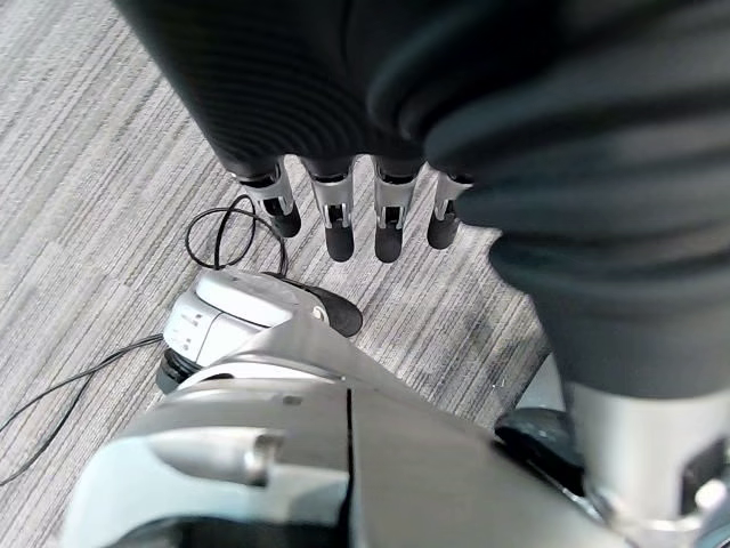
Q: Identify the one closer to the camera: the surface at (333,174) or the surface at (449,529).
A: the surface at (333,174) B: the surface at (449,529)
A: B
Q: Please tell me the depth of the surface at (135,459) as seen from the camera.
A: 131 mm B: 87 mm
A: B
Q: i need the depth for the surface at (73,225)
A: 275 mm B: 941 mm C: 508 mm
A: C
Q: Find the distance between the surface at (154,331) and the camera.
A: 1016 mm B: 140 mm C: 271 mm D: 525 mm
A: D
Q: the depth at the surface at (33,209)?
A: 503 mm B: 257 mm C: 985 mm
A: A
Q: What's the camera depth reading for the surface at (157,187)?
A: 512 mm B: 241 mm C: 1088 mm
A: A
